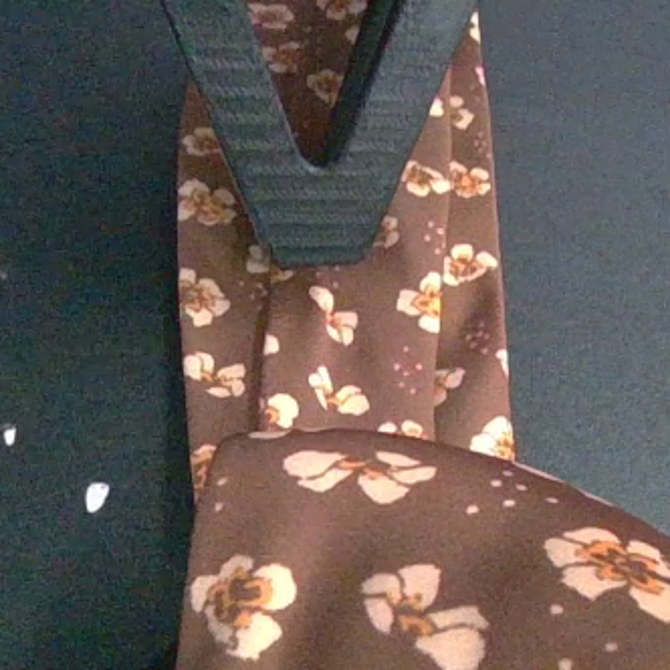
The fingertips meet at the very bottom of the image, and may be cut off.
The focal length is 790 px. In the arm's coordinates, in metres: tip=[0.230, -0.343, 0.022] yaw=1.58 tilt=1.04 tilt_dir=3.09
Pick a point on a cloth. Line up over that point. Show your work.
Cloth: pixel (459, 650)
Where the gripper would land: (404, 646)
Error right in the image ≈ 0.001 m
Error up in the image ≈ -0.009 m
Image right, in the arm's axes = (cos(yaw), sin(yaw)) = (cos(1.58), sin(1.58)) = (-0.009, 1.000)
Image up, in the arm's axes = (-sin(yaw), cos(yaw)) = (-1.000, -0.009)
Move = error right × image right + error up × image up = 0.001 × (-0.009, 1.000) + (-0.009) × (-1.000, -0.009) = (0.009, 0.001) m
Goal = tip + move = (0.230, -0.343) + (0.009, 0.001) = (0.239, -0.342) m
Distance to move = √(0.009² + 0.001²) = 0.009 m
Already lined up (within 0.02 m)? 0.009 < 0.02, so yes
